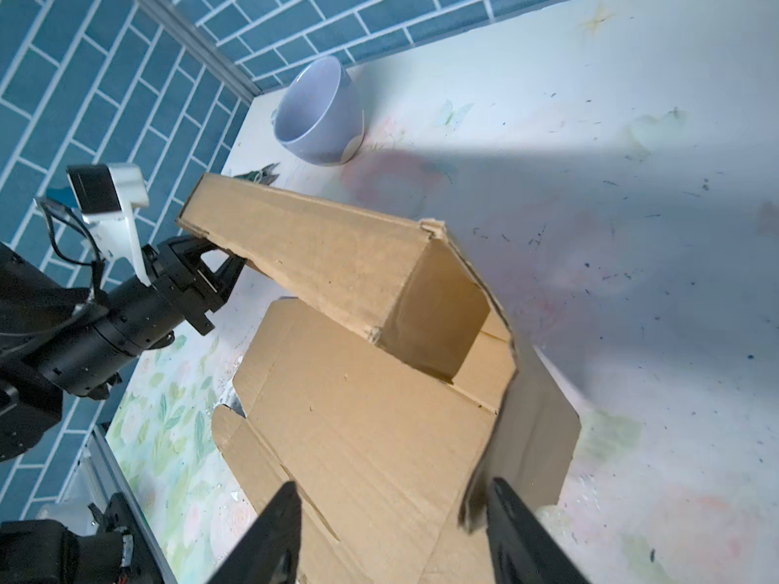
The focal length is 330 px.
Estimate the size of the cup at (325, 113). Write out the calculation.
Physical span ~ 12.7 cm
Opposite edges: (288, 87), (362, 139)
Span in the image = sqrt((362 - 288)**2 + (139 - 87)**2) = 90 px
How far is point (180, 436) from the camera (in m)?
0.487
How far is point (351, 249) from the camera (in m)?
0.155
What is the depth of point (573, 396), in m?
0.234
